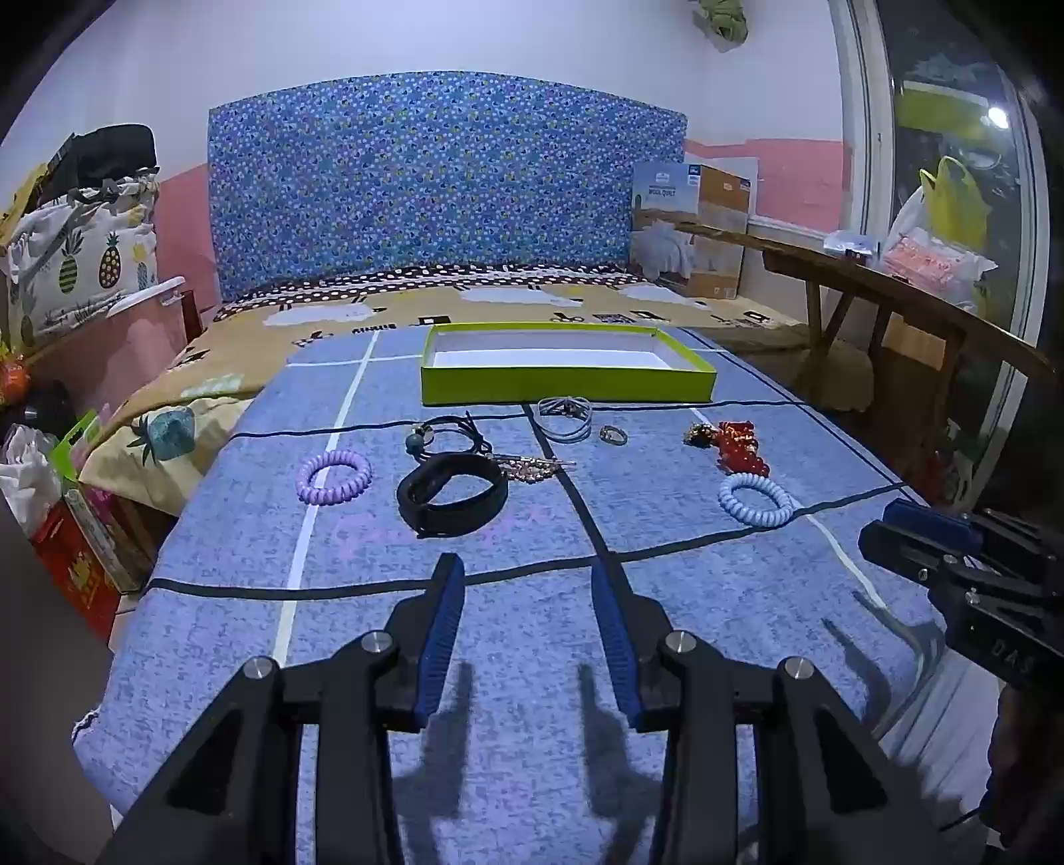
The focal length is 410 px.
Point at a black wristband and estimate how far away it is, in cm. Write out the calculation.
Location: (456, 518)
Edge pixels: (397, 495), (507, 495)
Size in pixels = 507 - 397 = 110 px
Physical size ≈ 6.2 cm
Distance = focal length · physical size / size in pixels = 410 · 6.2 / 110 = 23.1 cm
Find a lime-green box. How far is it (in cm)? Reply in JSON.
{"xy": [489, 349], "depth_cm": 47.0}
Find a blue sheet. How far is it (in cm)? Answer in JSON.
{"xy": [526, 767], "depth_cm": 11.2}
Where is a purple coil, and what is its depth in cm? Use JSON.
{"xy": [352, 488], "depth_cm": 23.6}
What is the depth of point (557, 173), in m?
1.330
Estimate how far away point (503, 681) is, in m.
0.142
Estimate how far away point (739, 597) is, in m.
0.177
